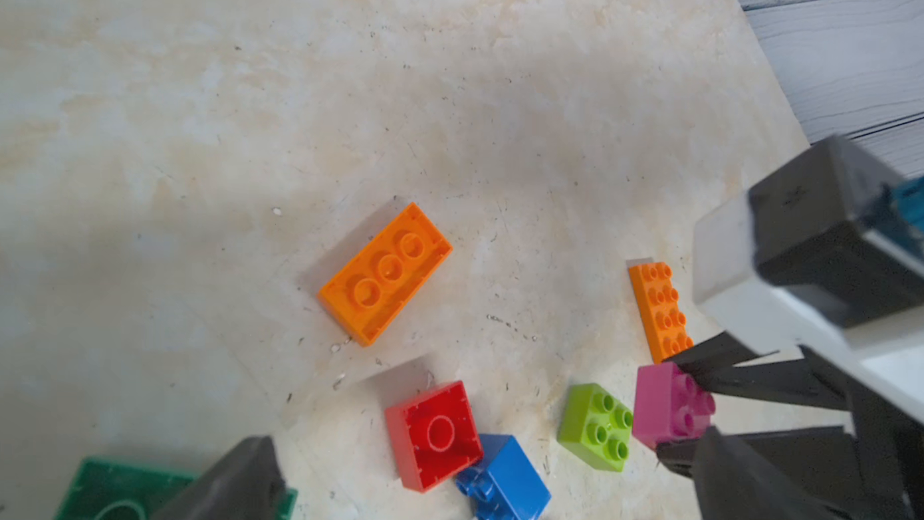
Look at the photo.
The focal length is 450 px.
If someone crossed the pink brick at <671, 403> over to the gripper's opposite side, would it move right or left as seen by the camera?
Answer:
left
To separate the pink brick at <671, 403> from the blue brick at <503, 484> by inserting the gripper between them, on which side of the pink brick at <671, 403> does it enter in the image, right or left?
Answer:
left
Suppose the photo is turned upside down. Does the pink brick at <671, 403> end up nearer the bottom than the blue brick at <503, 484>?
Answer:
yes
